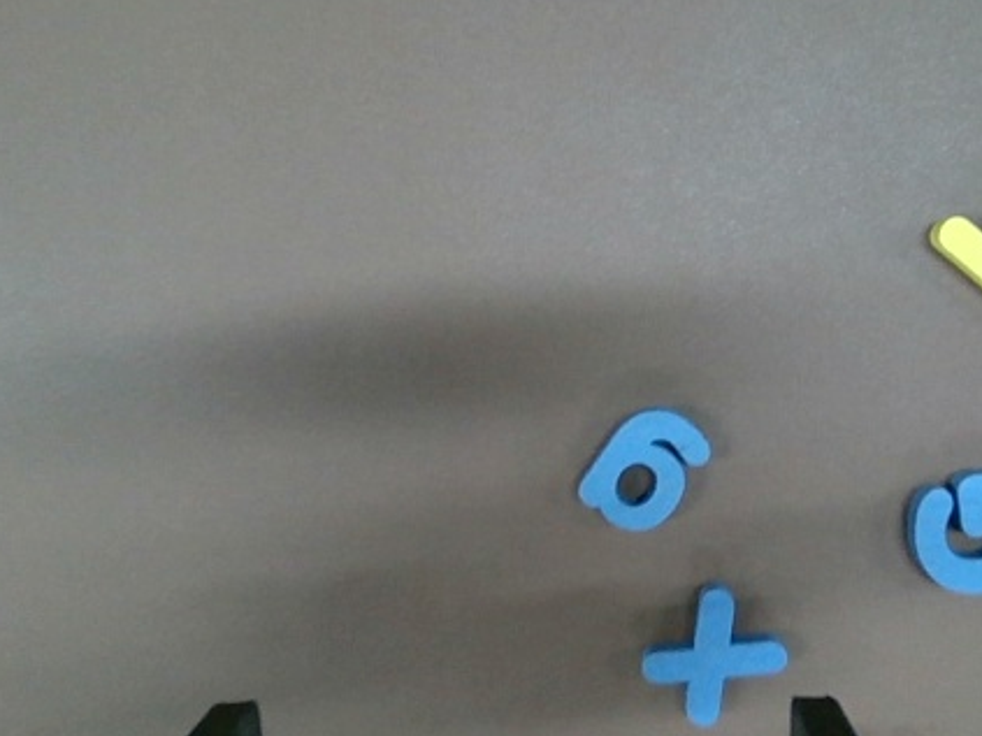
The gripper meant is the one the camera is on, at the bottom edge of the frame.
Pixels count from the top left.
(1) Where's the blue plus at <713, 655> relative to the claw, left or right?
Solution: right
(2) Along the approach direction, how far is the blue plus at <713, 655> past the fingertips?
Solution: The blue plus at <713, 655> is 68 millimetres ahead.
